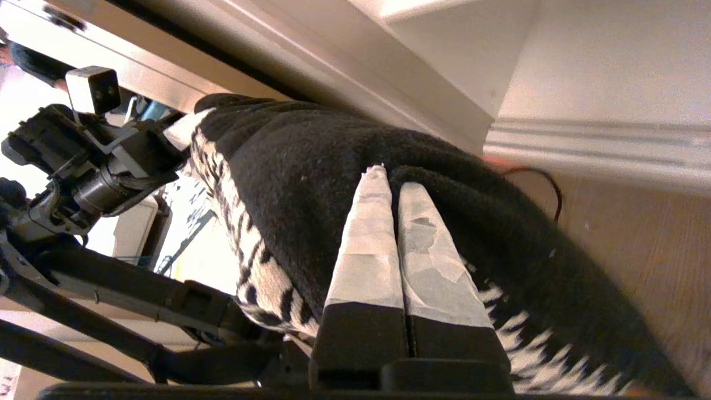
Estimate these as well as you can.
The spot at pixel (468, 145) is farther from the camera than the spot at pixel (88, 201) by 51.4 cm.
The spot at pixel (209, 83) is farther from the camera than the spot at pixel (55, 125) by 28.2 cm.
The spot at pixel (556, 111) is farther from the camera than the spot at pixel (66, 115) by 45.4 cm.
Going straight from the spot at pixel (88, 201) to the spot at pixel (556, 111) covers 92.3 cm.
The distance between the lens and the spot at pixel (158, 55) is 62.3 cm.
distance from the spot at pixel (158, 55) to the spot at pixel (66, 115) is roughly 27.3 cm
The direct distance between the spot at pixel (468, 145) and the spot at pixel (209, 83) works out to 62.9 cm.
